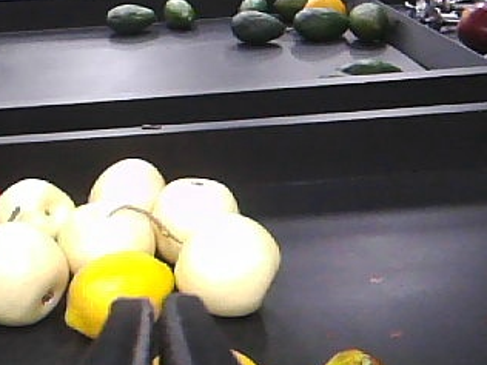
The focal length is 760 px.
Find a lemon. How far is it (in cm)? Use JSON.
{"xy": [111, 277], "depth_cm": 57.9}
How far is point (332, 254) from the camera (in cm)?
69.1
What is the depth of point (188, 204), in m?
0.667
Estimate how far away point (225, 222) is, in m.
0.609
